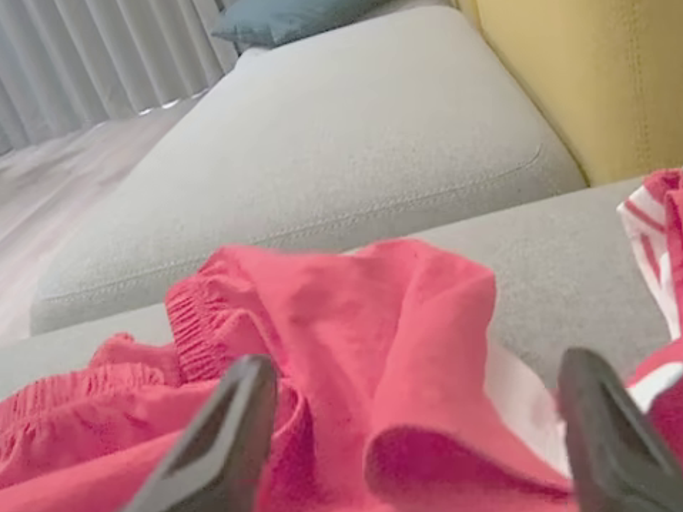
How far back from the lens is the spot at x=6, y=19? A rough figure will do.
Approximately 381 cm

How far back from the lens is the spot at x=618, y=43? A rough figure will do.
Approximately 52 cm

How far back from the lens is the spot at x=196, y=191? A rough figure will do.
Approximately 74 cm

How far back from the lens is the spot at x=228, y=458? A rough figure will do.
Approximately 9 cm

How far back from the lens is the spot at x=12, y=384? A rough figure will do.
Approximately 42 cm

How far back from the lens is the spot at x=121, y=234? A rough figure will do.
Approximately 72 cm

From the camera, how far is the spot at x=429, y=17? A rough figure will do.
Approximately 137 cm

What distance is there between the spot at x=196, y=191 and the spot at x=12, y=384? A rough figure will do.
Approximately 35 cm

